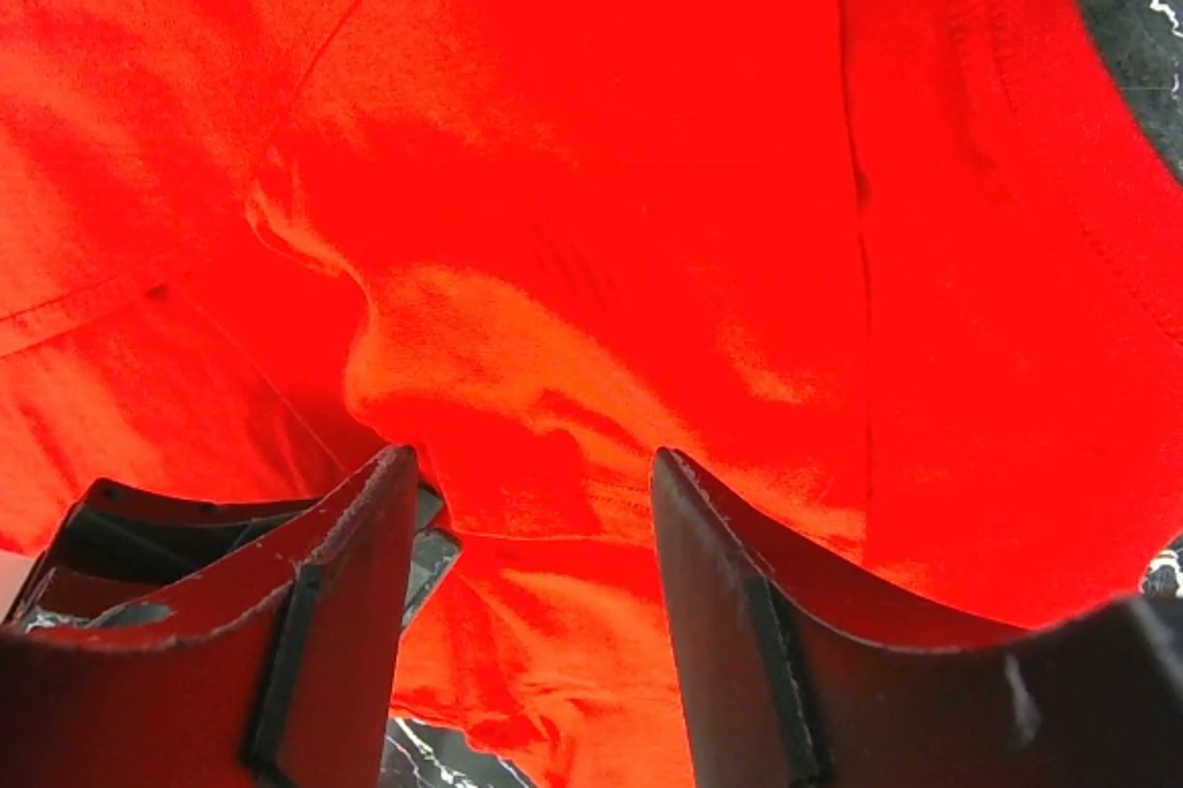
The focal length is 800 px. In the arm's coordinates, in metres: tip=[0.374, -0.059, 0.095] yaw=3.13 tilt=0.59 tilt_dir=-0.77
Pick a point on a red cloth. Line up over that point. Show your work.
Red cloth: pixel (535, 175)
Going straight down, the gripper lands at: (666, 309)
Gap right in the image ≈ -0.037 m
Gap up in the image ≈ 0.034 m
Image right, in the arm's axes = (cos(yaw), sin(yaw)) = (cos(3.13), sin(3.13)) = (-1.000, 0.012)
Image up, in the arm's axes = (-sin(yaw), cos(yaw)) = (-0.012, -1.000)
Move = gap right · image right + gap up · image up = -0.037 · (-1.000, 0.012) + 0.034 · (-0.012, -1.000) = (0.037, -0.034) m
New position = tip + move = (0.374, -0.059) + (0.037, -0.034) = (0.411, -0.093) m
Distance to move = √(0.037² + (-0.034)²) = 0.050 m
Lined up before moving (within 0.02 m)? 0.050 ≥ 0.02, so no
